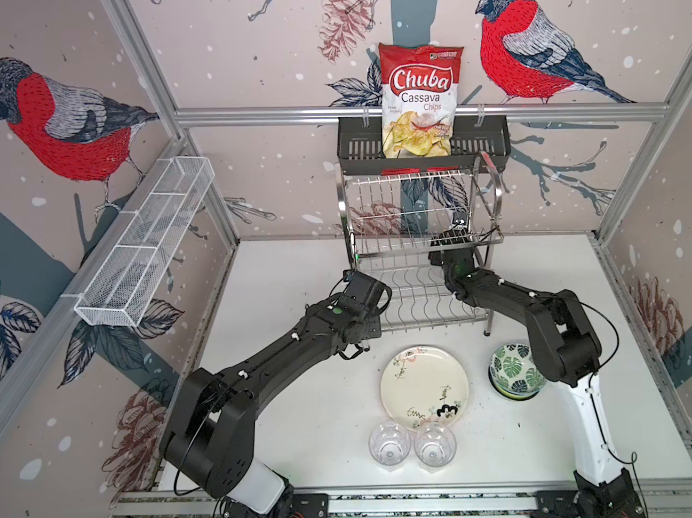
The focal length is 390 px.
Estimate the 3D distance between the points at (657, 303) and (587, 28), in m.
0.695
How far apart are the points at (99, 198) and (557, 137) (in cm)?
106.2
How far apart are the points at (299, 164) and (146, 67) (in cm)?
39.0
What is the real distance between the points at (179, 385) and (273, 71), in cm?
80.0
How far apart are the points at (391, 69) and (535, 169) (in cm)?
50.8
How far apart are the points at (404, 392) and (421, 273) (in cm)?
33.7
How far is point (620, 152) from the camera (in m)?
1.058
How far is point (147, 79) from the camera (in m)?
0.859
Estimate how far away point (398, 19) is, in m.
0.830
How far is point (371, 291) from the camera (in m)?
0.697
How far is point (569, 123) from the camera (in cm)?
99.7
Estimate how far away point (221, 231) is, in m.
1.217
